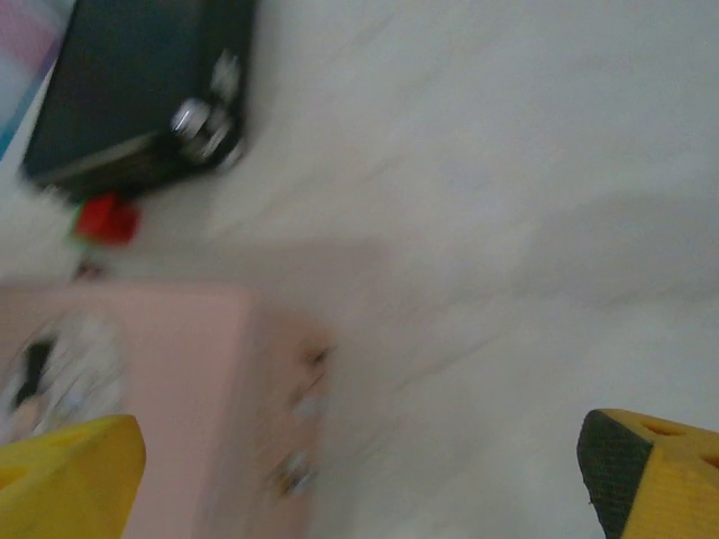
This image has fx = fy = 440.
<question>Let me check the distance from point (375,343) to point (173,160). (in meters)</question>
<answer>0.227</answer>
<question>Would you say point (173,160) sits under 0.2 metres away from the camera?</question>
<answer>no</answer>
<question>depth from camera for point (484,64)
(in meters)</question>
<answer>0.303</answer>
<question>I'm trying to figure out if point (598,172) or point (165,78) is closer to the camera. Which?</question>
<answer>point (598,172)</answer>
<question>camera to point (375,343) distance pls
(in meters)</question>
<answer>0.267</answer>
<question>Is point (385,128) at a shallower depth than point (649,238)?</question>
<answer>no</answer>
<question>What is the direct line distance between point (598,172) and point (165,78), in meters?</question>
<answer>0.321</answer>
